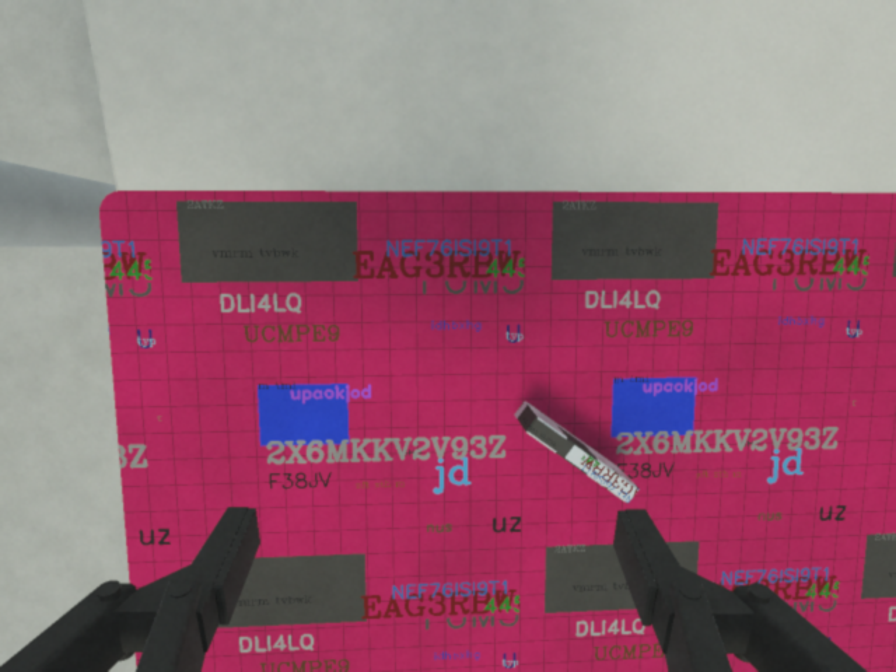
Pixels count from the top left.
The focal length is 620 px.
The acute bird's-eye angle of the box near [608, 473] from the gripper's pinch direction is 35 deg.
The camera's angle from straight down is 9 deg.
